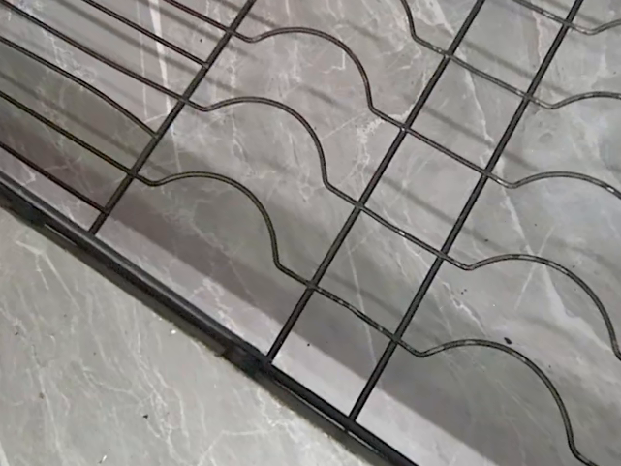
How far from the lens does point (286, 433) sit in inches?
10.26

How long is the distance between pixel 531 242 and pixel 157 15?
0.672 feet

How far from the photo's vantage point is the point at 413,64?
290mm

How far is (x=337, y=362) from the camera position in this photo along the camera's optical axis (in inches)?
10.30

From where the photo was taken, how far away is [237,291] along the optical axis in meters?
0.281

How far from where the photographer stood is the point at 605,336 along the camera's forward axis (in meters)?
0.237

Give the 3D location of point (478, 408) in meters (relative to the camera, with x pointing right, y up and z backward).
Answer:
(0.065, -0.063, -0.242)

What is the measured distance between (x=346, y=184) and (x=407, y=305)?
56 millimetres

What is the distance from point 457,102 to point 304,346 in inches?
4.62

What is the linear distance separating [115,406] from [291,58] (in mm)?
159

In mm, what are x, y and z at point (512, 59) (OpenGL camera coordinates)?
(90, 71, -277)

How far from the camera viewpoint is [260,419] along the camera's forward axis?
0.265m

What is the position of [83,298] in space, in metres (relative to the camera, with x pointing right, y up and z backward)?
(-0.092, -0.027, -0.300)

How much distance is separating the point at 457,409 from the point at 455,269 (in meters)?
0.052

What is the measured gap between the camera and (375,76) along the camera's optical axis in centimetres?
29.3

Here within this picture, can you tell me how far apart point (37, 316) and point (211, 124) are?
0.348 feet

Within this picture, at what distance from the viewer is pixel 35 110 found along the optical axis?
0.999 ft

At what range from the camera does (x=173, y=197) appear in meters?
0.301
